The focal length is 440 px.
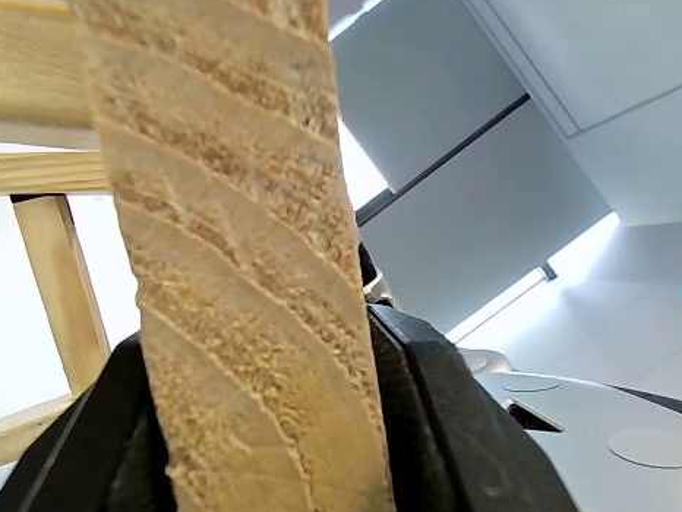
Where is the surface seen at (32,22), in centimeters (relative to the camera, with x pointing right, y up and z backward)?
(-5.7, 4.3, -7.9)

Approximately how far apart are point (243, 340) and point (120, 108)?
0.113 feet

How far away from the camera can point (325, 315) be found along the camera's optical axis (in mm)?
59

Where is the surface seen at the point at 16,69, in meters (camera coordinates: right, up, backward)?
(-0.060, 0.035, -0.080)

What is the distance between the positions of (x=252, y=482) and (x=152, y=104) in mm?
51

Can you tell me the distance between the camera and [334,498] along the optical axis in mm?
57

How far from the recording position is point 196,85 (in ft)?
0.19

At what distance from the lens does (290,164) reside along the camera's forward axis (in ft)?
0.20

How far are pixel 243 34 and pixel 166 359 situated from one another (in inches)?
1.74

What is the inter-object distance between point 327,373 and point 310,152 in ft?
0.10

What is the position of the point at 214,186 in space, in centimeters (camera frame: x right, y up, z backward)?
(-1.7, 0.9, -5.8)

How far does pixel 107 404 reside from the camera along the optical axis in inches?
2.23

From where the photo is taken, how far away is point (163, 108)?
5.8 centimetres

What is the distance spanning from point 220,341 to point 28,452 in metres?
0.03

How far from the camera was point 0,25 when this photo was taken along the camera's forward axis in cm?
7.8

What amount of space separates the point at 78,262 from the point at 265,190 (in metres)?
0.14

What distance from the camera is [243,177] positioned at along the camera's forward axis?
0.06m

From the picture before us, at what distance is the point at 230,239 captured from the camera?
58 millimetres
